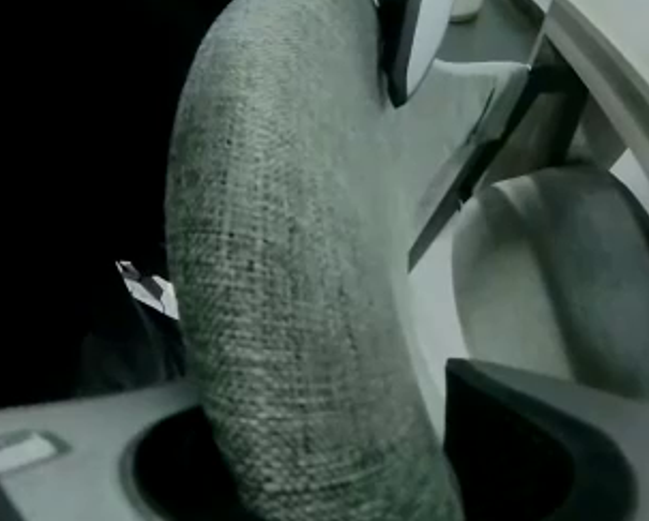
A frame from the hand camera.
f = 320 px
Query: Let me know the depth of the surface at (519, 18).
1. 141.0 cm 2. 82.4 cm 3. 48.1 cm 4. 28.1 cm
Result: 2. 82.4 cm
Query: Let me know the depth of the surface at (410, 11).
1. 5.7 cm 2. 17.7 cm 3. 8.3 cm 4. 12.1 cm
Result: 4. 12.1 cm
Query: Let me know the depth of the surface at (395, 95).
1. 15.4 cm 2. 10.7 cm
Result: 1. 15.4 cm
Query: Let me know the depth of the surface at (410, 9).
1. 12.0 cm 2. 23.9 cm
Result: 1. 12.0 cm
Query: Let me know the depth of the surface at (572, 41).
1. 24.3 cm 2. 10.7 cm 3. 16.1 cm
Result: 1. 24.3 cm
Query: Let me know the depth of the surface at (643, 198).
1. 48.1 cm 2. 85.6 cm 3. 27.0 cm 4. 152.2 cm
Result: 1. 48.1 cm
